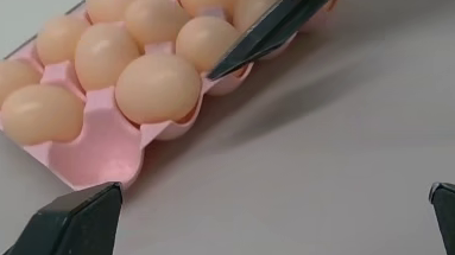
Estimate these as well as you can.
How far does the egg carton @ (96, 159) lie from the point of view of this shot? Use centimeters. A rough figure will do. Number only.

26

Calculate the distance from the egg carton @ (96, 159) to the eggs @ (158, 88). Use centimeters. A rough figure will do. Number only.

5

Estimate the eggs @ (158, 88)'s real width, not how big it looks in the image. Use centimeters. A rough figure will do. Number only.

5

